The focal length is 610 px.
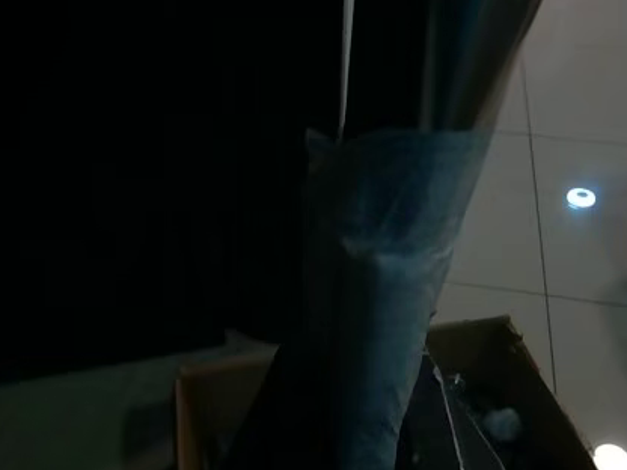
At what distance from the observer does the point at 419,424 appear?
72 millimetres

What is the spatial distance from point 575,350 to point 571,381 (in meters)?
0.065

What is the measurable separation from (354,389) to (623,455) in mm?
942

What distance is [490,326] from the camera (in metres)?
0.789

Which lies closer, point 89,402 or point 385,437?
point 385,437

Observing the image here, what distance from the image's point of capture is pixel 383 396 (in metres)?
0.064

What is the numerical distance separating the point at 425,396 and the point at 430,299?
1.9 cm

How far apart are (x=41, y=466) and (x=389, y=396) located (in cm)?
89.9

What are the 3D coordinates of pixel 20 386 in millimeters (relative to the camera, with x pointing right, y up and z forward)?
(-447, -231, 900)

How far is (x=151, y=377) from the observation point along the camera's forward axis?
36.08 inches

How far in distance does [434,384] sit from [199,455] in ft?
2.403

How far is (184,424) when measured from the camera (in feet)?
2.287

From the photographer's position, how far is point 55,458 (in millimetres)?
824

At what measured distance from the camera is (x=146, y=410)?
877 millimetres

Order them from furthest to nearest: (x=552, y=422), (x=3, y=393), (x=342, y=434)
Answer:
(x=3, y=393) → (x=552, y=422) → (x=342, y=434)

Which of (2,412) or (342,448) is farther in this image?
(2,412)

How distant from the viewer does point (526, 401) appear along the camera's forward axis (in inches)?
29.87

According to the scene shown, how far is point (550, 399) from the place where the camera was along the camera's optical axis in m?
0.713

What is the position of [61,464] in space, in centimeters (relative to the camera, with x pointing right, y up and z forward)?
(-35.3, -32.1, 81.7)

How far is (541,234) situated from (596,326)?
23.3 centimetres

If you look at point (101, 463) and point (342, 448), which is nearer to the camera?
point (342, 448)

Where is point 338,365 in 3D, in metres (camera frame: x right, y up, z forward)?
(0.003, -0.014, 0.064)

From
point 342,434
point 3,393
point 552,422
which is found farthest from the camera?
point 3,393
